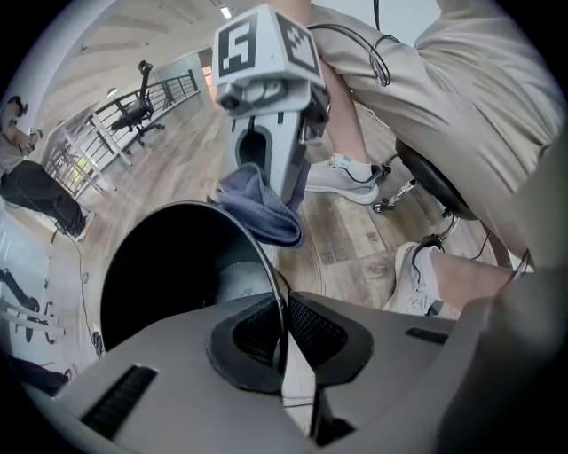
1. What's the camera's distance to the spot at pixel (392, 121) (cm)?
21.0
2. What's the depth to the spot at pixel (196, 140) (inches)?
29.7
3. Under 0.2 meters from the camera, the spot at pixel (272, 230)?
Yes.
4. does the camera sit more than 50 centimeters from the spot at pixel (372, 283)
No.
